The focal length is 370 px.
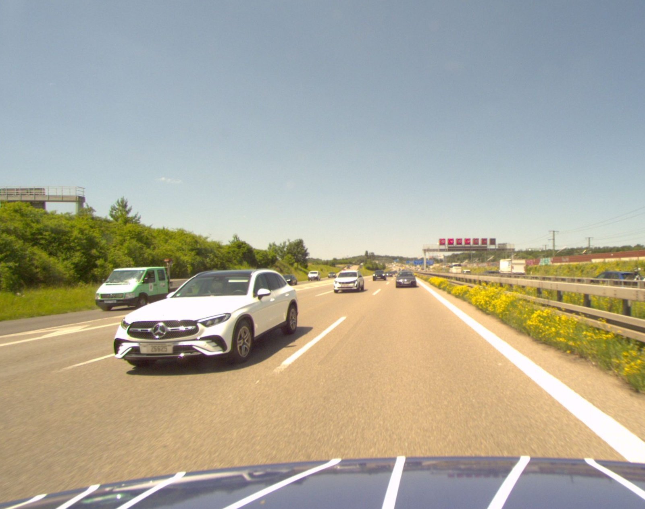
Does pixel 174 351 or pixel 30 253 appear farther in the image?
pixel 30 253

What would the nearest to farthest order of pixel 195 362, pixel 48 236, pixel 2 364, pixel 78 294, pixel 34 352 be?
pixel 195 362 → pixel 2 364 → pixel 34 352 → pixel 78 294 → pixel 48 236

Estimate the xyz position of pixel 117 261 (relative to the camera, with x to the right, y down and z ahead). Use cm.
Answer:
(-1518, 68, 3278)

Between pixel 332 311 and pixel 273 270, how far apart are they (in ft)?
205

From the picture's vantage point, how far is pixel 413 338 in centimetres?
838

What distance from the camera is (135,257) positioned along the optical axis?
35.3m

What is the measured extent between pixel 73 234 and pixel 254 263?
139 ft

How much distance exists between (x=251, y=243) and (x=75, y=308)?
50.3 metres

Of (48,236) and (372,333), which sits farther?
(48,236)

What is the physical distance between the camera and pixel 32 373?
25.8 ft

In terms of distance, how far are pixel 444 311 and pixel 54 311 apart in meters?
18.7

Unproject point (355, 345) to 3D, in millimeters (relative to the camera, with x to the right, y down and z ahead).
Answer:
(816, 2030, 8080)

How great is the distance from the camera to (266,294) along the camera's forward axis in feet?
26.4

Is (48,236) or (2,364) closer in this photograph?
(2,364)

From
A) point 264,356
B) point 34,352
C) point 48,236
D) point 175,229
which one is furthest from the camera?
point 175,229

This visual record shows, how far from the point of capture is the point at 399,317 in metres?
12.3

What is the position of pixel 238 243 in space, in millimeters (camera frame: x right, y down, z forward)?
(-13559, -1785, 70007)

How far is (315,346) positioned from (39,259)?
24171mm

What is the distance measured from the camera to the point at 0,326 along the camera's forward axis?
16.3 m

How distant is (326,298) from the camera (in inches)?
908

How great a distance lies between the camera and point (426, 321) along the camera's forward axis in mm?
10900

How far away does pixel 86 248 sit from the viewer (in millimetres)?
31230

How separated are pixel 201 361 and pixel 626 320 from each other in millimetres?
7876
